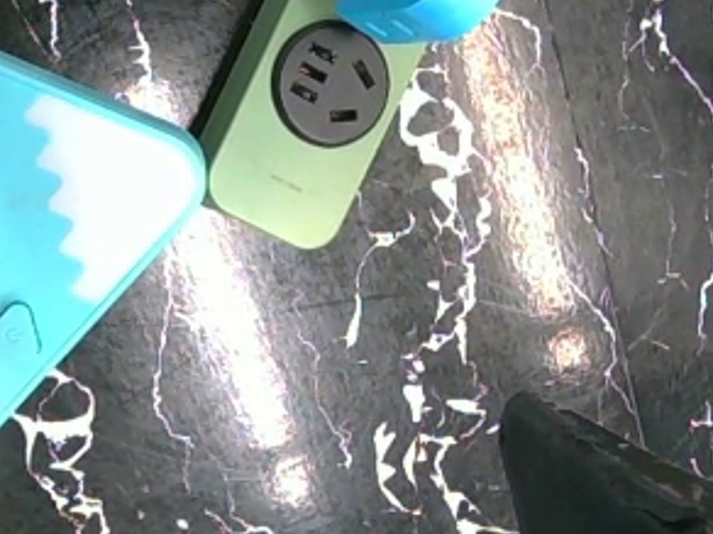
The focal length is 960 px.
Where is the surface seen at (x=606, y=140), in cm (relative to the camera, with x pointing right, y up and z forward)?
(8.9, 4.6, 35.9)

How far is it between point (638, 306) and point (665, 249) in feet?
0.077

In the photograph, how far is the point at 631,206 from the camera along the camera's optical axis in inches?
14.46

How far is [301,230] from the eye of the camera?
289 millimetres

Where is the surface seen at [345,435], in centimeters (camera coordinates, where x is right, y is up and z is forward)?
(-0.4, -6.0, 33.9)

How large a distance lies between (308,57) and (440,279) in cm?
10.1

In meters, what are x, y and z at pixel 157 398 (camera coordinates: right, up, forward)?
(-0.066, -0.044, 0.310)

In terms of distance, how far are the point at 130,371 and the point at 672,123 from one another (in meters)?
0.218

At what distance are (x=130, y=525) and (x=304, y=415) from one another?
0.230 ft

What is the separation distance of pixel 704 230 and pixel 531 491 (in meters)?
0.266

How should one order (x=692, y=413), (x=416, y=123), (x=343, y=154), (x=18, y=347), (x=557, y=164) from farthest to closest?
(x=692, y=413)
(x=557, y=164)
(x=416, y=123)
(x=343, y=154)
(x=18, y=347)

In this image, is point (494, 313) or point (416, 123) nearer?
point (416, 123)

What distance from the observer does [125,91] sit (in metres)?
0.291

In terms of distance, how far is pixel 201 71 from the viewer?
29.8cm

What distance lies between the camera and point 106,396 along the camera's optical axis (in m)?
0.303

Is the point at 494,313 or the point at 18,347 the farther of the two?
the point at 494,313

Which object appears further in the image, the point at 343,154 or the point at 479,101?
the point at 479,101

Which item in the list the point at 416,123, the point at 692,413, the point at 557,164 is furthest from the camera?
the point at 692,413

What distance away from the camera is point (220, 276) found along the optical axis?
1.023 ft

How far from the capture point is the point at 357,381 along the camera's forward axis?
0.337m

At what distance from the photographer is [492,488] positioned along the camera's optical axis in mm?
365

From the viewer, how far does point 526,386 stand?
0.363 metres

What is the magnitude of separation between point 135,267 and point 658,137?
20.8 centimetres
